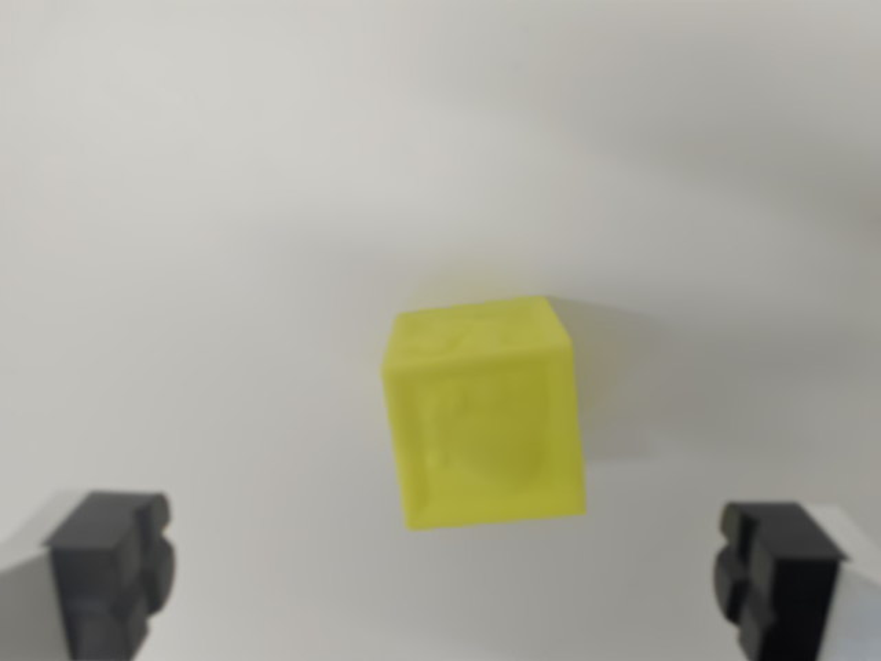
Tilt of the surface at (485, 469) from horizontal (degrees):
3 deg
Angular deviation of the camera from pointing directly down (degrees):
16 deg
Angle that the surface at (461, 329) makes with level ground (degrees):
86 deg
